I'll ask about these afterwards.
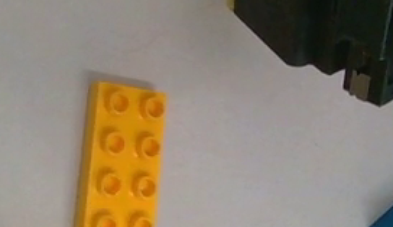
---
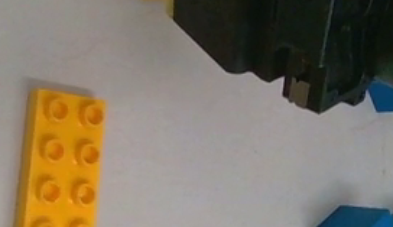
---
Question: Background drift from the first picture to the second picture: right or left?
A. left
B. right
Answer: A

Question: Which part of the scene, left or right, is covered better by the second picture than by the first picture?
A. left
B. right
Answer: B

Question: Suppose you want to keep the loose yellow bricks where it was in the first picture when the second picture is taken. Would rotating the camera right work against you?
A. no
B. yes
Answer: B

